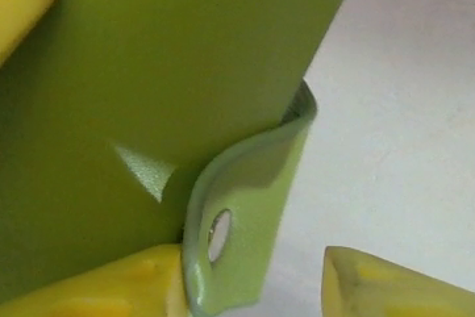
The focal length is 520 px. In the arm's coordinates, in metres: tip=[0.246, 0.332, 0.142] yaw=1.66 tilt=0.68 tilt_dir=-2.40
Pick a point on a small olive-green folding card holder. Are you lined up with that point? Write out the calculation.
Small olive-green folding card holder: pixel (151, 112)
Spot straight below the gripper: (260, 271)
Error right in the image ≈ -0.005 m
Error up in the image ≈ 0.029 m
Image right, in the arm's axes = (cos(yaw), sin(yaw)) = (cos(1.66), sin(1.66)) = (-0.089, 0.996)
Image up, in the arm's axes = (-sin(yaw), cos(yaw)) = (-0.996, -0.089)
Move = error right * image right + error up * image up = -0.005 * (-0.089, 0.996) + 0.029 * (-0.996, -0.089) = (-0.028, -0.008) m
Target = tip + move = (0.246, 0.332) + (-0.028, -0.008) = (0.218, 0.324) m
Distance to move = sqrt((-0.028)^2 + (-0.008)^2) = 0.029 m
Lined up (within 0.02 m)? 0.029 >= 0.02, so no
